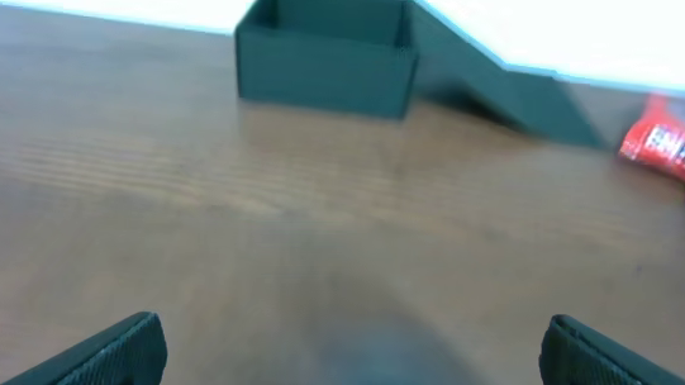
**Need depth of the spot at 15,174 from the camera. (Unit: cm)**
Depth: 32.7 cm.

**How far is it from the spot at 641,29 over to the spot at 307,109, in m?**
~0.506 m

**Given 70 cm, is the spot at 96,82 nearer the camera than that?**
Yes

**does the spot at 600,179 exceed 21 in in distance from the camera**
No

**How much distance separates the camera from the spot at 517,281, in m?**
It's about 0.304 m away.

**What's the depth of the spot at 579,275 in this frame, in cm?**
31.5 cm or so.

